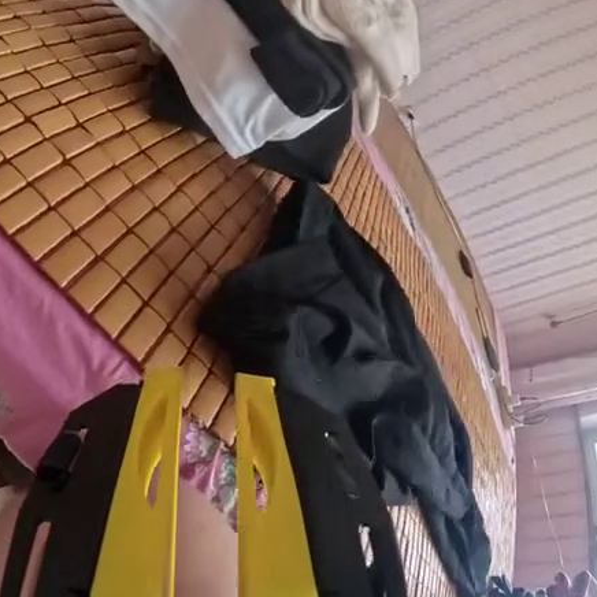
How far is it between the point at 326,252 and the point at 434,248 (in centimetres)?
97.1

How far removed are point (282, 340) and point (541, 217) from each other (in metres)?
2.227

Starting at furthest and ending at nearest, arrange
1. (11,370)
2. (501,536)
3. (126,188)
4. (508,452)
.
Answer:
1. (508,452)
2. (501,536)
3. (126,188)
4. (11,370)

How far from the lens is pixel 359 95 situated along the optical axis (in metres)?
0.384

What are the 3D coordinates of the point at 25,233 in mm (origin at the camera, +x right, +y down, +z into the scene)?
(-170, -49, 205)

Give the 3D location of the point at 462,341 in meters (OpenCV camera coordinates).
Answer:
(0.521, 0.119, 1.180)

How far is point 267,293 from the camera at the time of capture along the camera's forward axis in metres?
0.322

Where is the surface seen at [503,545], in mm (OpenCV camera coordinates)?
(780, 815, 1105)

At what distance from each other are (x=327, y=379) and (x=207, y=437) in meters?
0.125

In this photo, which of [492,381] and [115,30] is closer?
[115,30]

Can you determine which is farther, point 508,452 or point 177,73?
point 508,452

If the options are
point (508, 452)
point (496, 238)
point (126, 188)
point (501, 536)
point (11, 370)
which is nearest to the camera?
point (11, 370)

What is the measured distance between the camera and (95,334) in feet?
0.741

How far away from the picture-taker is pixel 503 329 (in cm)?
244.4

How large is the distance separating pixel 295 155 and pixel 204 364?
26.7cm

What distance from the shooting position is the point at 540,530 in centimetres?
167.6

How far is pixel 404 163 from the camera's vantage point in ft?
4.666

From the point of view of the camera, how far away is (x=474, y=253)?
2225 millimetres

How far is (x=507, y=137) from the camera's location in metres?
1.789

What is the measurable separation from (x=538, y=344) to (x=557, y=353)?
15.7 centimetres

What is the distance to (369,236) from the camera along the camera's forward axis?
723mm

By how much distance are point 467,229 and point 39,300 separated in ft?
7.534
